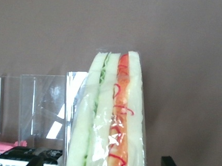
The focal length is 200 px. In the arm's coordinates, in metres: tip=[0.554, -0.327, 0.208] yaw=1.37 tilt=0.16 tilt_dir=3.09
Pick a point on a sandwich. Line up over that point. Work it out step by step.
Sandwich: at (107, 131)
Going straight down, the gripper lands at: (104, 158)
Offset right in the image ≈ 0.004 m
Offset up in the image ≈ 0.022 m
Image right, in the arm's axes = (cos(yaw), sin(yaw)) = (cos(1.37), sin(1.37)) = (0.199, 0.980)
Image up, in the arm's axes = (-sin(yaw), cos(yaw)) = (-0.980, 0.199)
Move = offset right × image right + offset up × image up = 0.004 × (0.199, 0.980) + 0.022 × (-0.980, 0.199) = (-0.021, 0.008) m
Goal = tip + move = (0.554, -0.327) + (-0.021, 0.008) = (0.533, -0.319) m
Length of the move = √((-0.021)² + 0.008²) = 0.022 m
Lined up to begin with (within 0.02 m)? 0.022 ≥ 0.02, so no
